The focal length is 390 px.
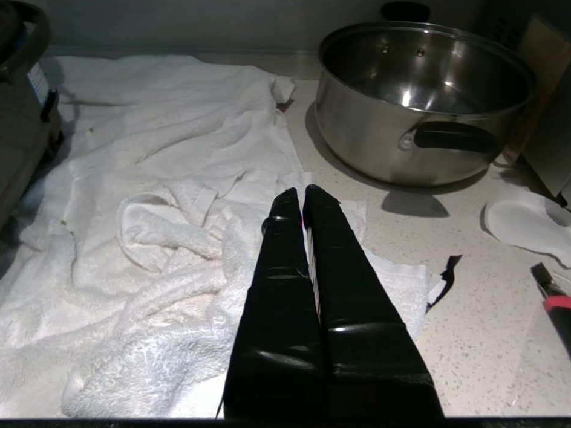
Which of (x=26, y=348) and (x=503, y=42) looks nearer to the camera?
(x=26, y=348)

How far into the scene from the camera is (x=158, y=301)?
30.9 centimetres

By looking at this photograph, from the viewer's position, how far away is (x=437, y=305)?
0.34 m

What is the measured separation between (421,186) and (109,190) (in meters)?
0.34

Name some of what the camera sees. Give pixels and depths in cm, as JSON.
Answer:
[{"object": "white disc", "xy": [534, 229], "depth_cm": 40.8}]

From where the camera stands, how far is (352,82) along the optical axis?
20.66 inches

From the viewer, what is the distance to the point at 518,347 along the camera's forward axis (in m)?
0.32

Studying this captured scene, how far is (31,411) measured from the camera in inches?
10.20

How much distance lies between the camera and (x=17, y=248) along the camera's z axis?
1.166 feet

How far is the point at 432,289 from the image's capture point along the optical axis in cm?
35.4

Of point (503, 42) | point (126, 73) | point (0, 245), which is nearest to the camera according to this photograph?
point (0, 245)

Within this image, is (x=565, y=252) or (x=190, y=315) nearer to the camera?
(x=190, y=315)

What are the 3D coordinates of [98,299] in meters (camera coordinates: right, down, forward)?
(-0.158, 0.072, 0.324)

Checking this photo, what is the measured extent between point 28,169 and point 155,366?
24.5cm

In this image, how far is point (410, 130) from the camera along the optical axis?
386 mm

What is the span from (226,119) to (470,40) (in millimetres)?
326

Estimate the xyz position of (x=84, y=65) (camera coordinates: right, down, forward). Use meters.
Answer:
(-0.311, -0.229, 0.594)

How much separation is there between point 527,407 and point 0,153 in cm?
46.8
